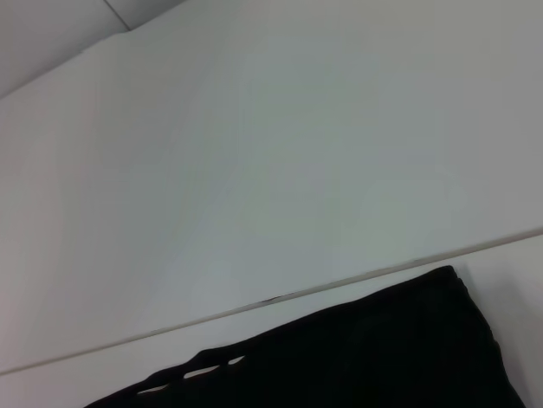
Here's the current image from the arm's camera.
[INFO] 3D dist the spot at (x=46, y=191) to the spot at (x=460, y=267): 552 mm
[INFO] 3D dist the spot at (x=169, y=132) to the spot at (x=85, y=333): 251 mm
[INFO] 3D dist the spot at (x=376, y=291) to the spot at (x=70, y=282): 340 mm
[INFO] the spot at (x=85, y=333) distance from viewpoint: 491 mm
[INFO] farther target (the spot at (x=169, y=132), the spot at (x=376, y=291)): The spot at (x=169, y=132)
